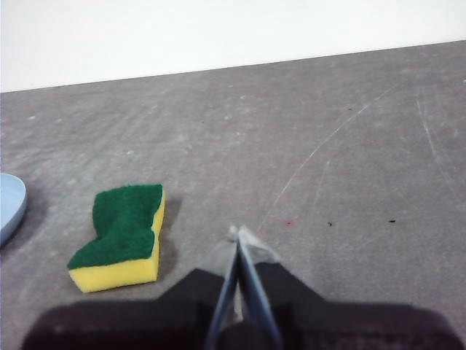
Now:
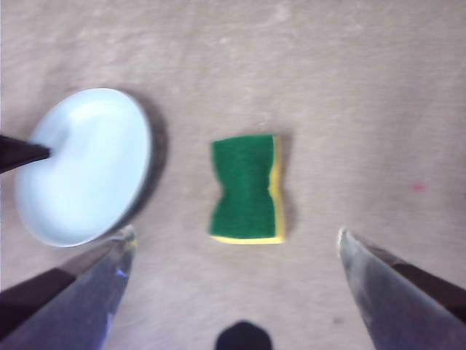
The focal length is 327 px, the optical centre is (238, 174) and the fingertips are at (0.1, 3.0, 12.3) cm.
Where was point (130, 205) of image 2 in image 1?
out of view
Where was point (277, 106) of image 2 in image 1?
[169, 184]
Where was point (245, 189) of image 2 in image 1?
[124, 220]
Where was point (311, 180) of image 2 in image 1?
[194, 229]
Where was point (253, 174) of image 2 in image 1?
[136, 211]
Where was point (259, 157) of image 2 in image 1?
[146, 198]
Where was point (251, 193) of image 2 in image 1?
[130, 224]
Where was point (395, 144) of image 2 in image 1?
[269, 198]
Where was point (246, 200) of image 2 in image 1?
[123, 228]
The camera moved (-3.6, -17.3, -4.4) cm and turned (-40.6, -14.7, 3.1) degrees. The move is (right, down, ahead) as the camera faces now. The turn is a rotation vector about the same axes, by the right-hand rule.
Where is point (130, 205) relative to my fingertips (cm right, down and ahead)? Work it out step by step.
Same point in image 1: out of view, so can't triangulate
Depth by eye ≈ 36.1 cm
Right of the camera = (x − centre x) × depth / focal length = (130 − 238) × 36.1 / 327 = -11.9 cm
Down from the camera = (y − centre y) × depth / focal length = (205 − 174) × 36.1 / 327 = 3.4 cm
From the fingertips = (right, down, depth) − fingertips = (-11.9, 3.4, 36.1) − (0.1, 3.0, 12.3) = (-12.0, 0.4, 23.8) cm
Between the fingers? no
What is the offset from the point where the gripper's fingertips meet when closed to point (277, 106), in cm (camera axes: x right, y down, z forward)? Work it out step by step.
Same point in image 1: (169, 184)
Lens distortion: small
Without the rotation = (169, 184) rotated by (40.6, 14.7, -3.1) degrees = (244, -85)
Parallax in y = -85 − 106 = -191 px
Pixels from centre = -85 − 174 = -259 px
Depth = (focal length × move down − pixels from centre × move ahead) / parallax = (327 × (-17.3) − (-259) × (-4.4)) / (-191) = (-5657.1 − 1139.6) / (-191) = -6796.7 / (-191) = 35.6 cm
Right of the camera = (x − centre x) × depth / focal length = (277 − 238) × 35.6 / 327 = 4.2 cm
Down from the camera = (y − centre y) × depth / focal length = (106 − 174) × 35.6 / 327 = -7.4 cm
From the fingertips = (right, down, depth) − fingertips = (4.2, -7.4, 35.6) − (0.1, 3.0, 12.3) = (4.1, -10.4, 23.3) cm
Between the fingers? no
